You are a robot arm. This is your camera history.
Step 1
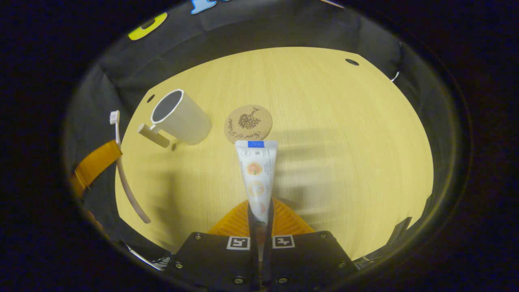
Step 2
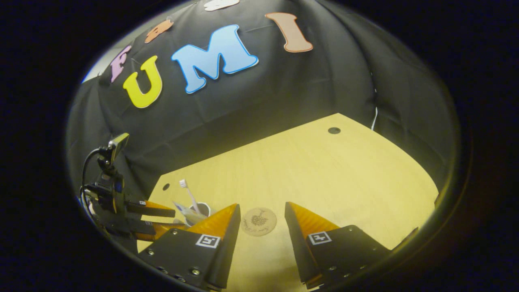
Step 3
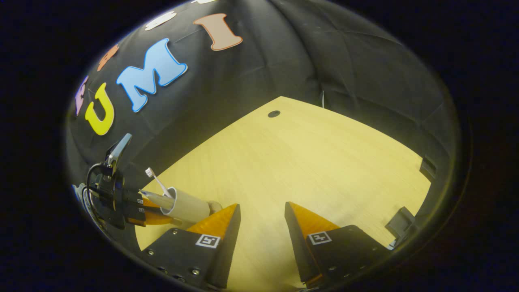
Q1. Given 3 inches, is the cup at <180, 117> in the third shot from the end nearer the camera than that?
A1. no

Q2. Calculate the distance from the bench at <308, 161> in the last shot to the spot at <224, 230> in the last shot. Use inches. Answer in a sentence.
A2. I get 10.6 inches.

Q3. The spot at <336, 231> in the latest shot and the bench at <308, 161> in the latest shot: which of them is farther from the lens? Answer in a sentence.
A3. The bench at <308, 161> in the latest shot is farther.

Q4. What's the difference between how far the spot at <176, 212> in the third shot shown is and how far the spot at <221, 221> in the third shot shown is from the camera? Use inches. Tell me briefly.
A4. 3.4 inches farther.

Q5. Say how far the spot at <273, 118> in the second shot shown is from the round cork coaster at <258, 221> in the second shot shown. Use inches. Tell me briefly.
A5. About 19.8 inches apart.

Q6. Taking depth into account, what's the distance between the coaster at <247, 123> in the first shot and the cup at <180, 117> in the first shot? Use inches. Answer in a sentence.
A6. That's roughly 4.7 inches.

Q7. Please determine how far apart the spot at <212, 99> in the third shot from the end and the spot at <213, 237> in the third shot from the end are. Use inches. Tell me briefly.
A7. ~12.6 inches

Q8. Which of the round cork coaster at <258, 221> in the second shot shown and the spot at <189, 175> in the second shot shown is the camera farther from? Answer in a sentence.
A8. The farther one is the spot at <189, 175> in the second shot shown.

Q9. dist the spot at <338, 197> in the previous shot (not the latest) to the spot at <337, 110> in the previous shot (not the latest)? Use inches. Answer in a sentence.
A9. I'd say 22.5 inches.

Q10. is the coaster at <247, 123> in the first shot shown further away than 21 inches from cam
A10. no

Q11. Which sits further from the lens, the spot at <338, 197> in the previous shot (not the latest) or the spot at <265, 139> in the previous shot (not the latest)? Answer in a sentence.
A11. The spot at <265, 139> in the previous shot (not the latest) is further.

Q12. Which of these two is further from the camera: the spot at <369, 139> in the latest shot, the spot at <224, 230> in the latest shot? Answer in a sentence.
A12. The spot at <369, 139> in the latest shot lies farther out.

